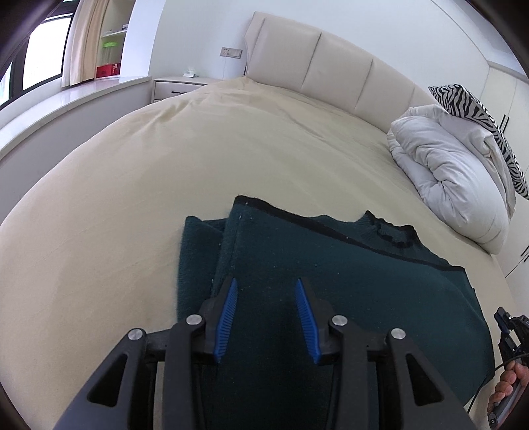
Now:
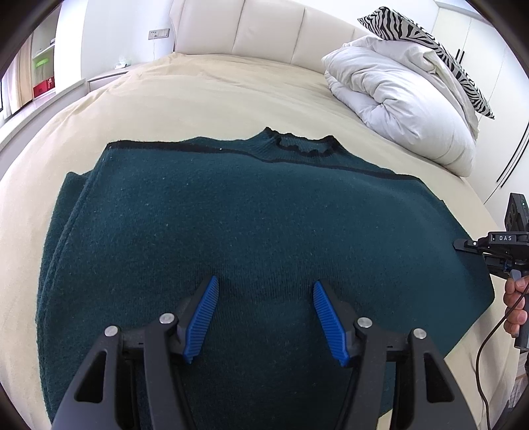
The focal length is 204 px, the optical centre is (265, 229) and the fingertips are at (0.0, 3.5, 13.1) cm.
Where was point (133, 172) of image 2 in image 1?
[281, 247]
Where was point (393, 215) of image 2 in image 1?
[448, 309]
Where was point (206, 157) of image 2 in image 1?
[334, 243]
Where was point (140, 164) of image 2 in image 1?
[285, 238]
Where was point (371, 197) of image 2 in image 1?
[437, 291]
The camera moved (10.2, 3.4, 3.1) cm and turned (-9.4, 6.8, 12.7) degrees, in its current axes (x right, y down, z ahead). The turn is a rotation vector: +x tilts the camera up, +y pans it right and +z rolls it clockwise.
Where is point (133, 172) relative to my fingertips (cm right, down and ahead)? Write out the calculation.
Match in image 1: (281, 247)
Lens distortion: too large to triangulate
Depth by eye ≈ 13.9 cm
Right of the camera ≈ -11.0 cm
Down from the camera ≈ -4.8 cm
Offset = (right, down, depth) − fingertips = (-11.0, -4.8, 13.9) − (0.0, 3.5, 13.1) = (-11.0, -8.3, 0.8) cm
Between the fingers? no
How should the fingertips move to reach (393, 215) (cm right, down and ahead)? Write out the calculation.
Match in image 1: (448, 309)
Lens distortion: too large to triangulate
Depth by eye ≈ 18.2 cm
Right of the camera ≈ 13.5 cm
Down from the camera ≈ -1.5 cm
Offset = (right, down, depth) − fingertips = (13.5, -1.5, 18.2) − (0.0, 3.5, 13.1) = (13.5, -5.0, 5.1) cm
Between the fingers? no
